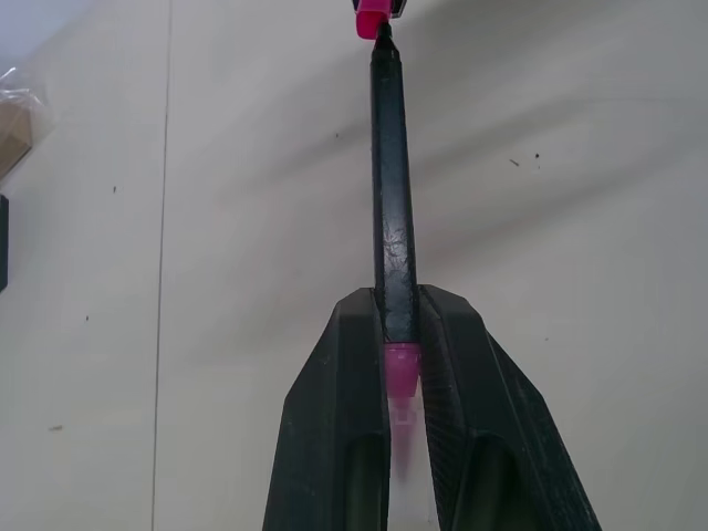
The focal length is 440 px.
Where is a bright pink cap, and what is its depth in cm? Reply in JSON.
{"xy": [402, 354], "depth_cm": 9.1}
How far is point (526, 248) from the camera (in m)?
0.174
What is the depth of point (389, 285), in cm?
9.5
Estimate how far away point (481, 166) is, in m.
0.195
